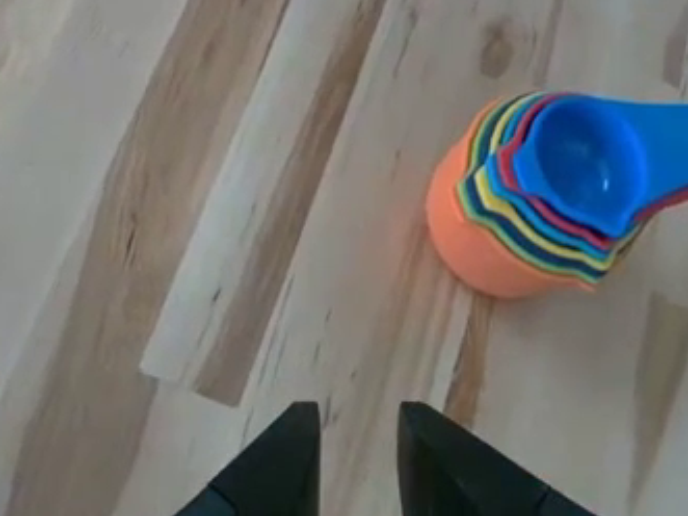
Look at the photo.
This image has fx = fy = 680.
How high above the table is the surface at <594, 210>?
Its height is 7.2 cm.
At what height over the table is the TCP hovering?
The drop is 17.6 cm.
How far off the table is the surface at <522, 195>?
Its height is 7.0 cm.
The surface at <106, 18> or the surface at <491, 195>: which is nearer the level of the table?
It's the surface at <106, 18>.
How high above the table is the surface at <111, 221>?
Its height is 0.0 cm.
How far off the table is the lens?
The camera is at 28.1 cm.
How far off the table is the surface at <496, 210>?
It's 6.3 cm up.
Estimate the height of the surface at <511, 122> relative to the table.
It's 6.6 cm up.
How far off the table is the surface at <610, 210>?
Its height is 7.2 cm.
